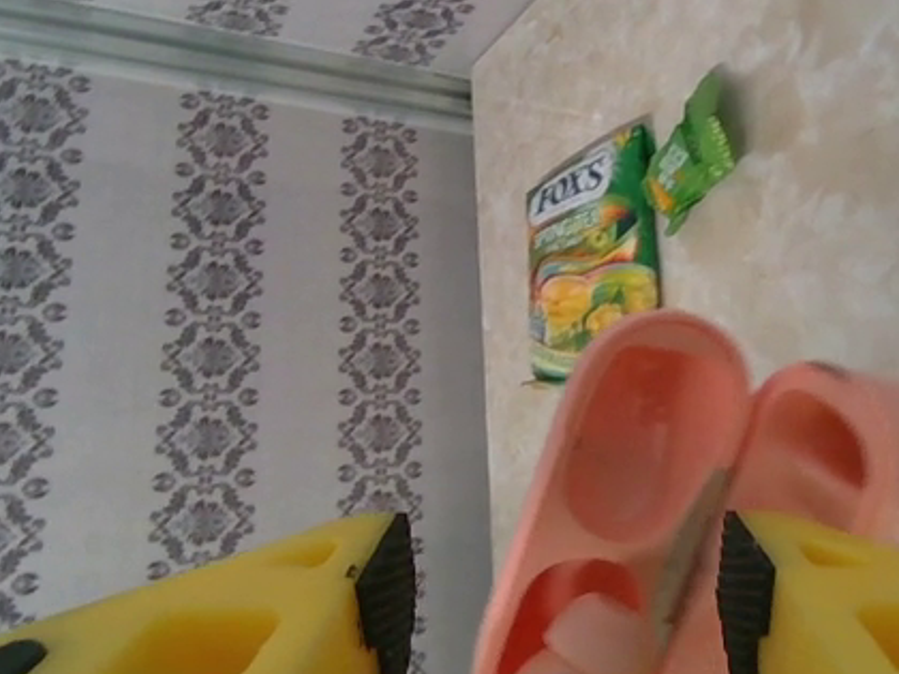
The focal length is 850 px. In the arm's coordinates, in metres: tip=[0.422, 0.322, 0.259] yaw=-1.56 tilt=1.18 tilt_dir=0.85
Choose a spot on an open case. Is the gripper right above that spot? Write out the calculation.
Open case: pixel (641, 441)
Spot straight below the gripper: (678, 543)
Offset right in the image ≈ -0.002 m
Offset up in the image ≈ 0.011 m
Image right, in the arm's axes = (cos(yaw), sin(yaw)) = (cos(-1.56), sin(-1.56)) = (0.011, -1.000)
Image up, in the arm's axes = (-sin(yaw), cos(yaw)) = (1.000, 0.011)
Move = offset right * image right + offset up * image up = -0.002 * (0.011, -1.000) + 0.011 * (1.000, 0.011) = (0.011, 0.002) m
Goal = tip + move = (0.422, 0.322) + (0.011, 0.002) = (0.433, 0.324) m
Distance to move = sqrt(0.011^2 + 0.002^2) = 0.011 m
Lined up (within 0.02 m)? 0.011 < 0.02, so yes
